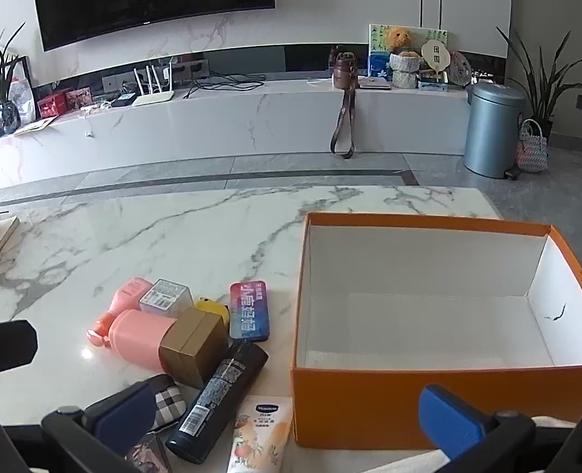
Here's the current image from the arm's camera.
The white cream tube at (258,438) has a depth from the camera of 322 mm.
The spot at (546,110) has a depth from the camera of 1750 mm.
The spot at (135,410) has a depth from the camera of 98 mm.
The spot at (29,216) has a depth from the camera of 752 mm.
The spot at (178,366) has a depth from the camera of 378 mm.
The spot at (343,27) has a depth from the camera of 1812 mm.
